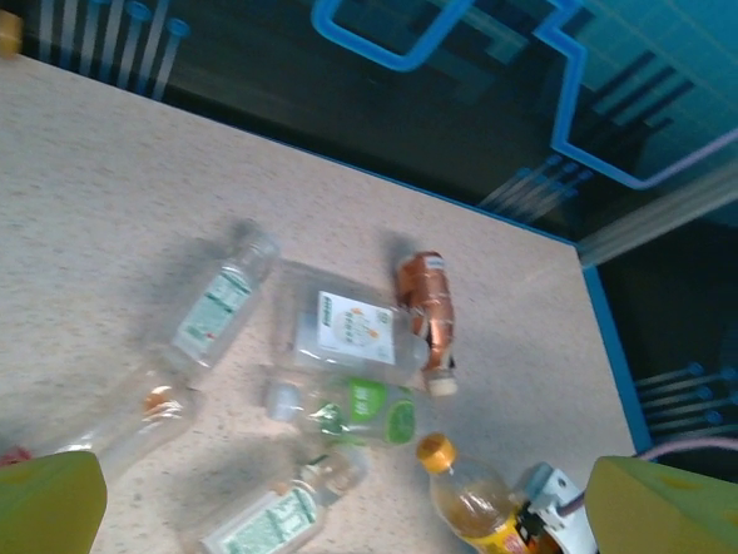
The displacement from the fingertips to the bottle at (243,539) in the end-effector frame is 7.1cm to the left, 23.6cm down and 16.2cm forward.
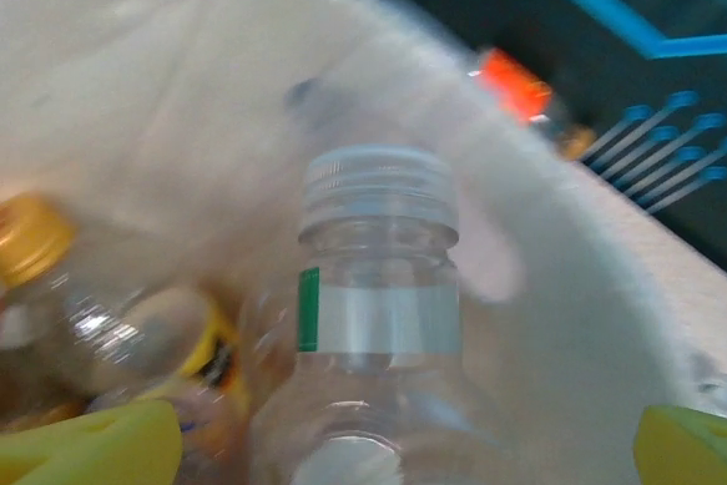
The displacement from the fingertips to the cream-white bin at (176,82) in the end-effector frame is 6.9cm to the left, 5.2cm up and 8.3cm forward.
